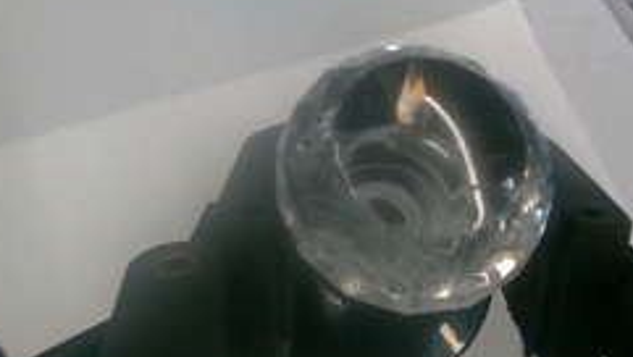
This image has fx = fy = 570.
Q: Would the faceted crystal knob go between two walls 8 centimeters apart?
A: Yes.
